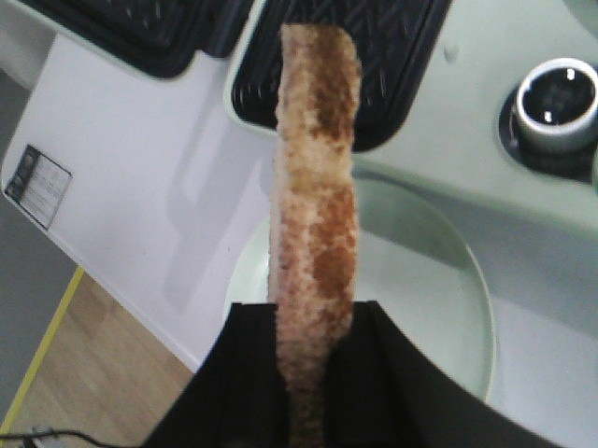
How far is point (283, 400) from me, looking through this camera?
8.7 centimeters
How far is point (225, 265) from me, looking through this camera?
37.3 centimeters
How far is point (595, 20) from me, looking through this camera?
20.6 centimeters
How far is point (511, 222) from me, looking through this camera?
26.3 centimeters
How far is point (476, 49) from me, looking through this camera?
23.4 centimeters
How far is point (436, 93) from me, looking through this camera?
24.1 centimeters
